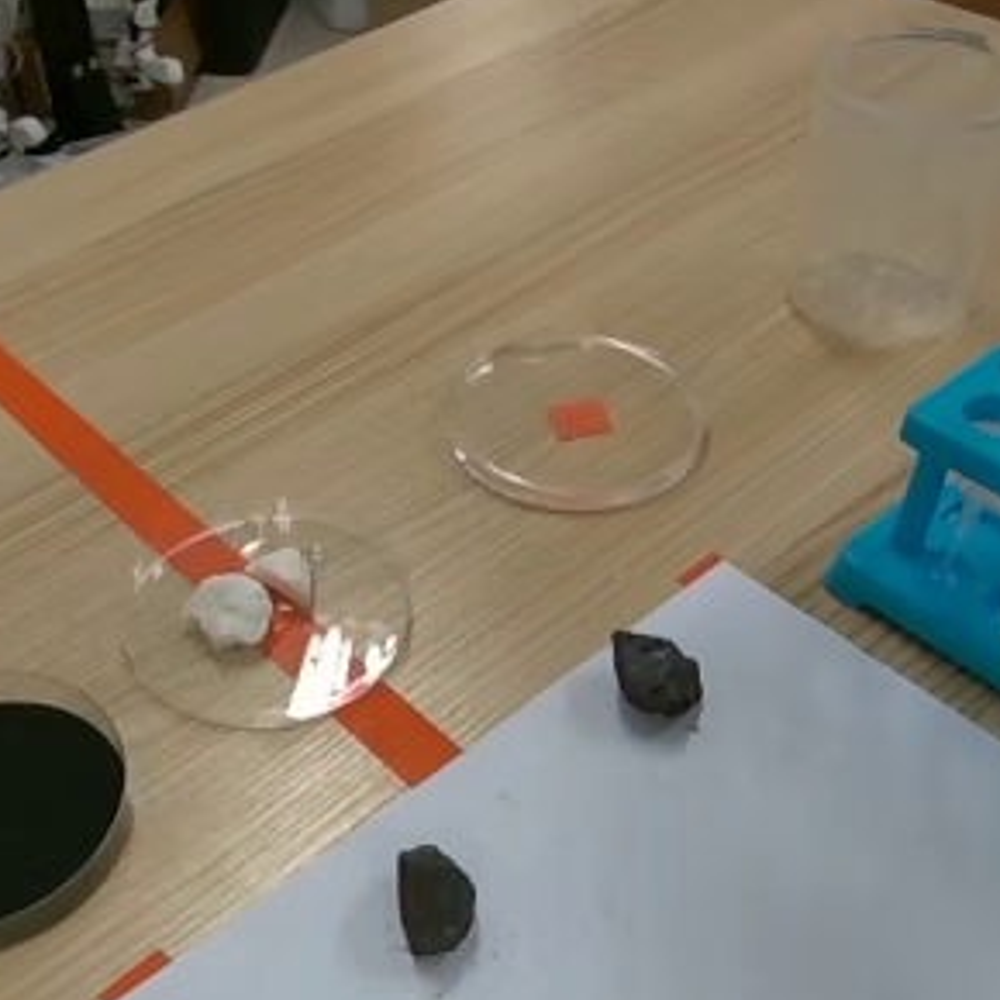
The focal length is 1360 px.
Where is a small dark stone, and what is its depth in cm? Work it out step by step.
Position in the image: (432, 884)
Opposite edges: (436, 850), (436, 956)
Size in the image = 956 − 850 = 106 px
Actual size ≈ 2.6 cm
Depth = focal length × actual size / size in the image = 1360 × 2.6 / 106 = 33.4 cm
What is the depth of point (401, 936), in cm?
34.8
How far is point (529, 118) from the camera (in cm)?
65.5
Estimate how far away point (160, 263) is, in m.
0.586
